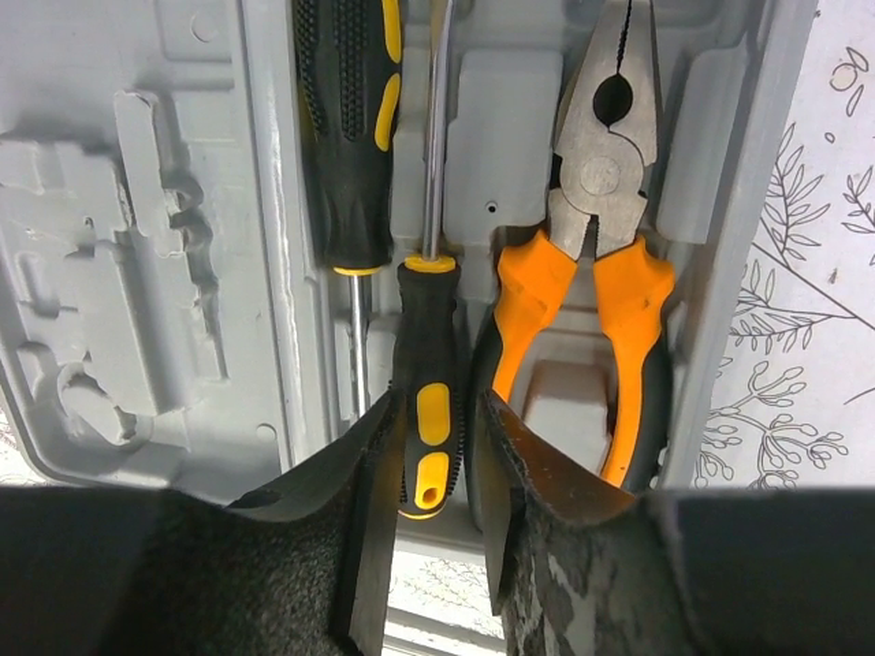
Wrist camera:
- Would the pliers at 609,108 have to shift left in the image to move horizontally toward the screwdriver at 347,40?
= yes
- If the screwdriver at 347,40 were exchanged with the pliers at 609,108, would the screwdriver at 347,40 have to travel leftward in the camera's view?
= no
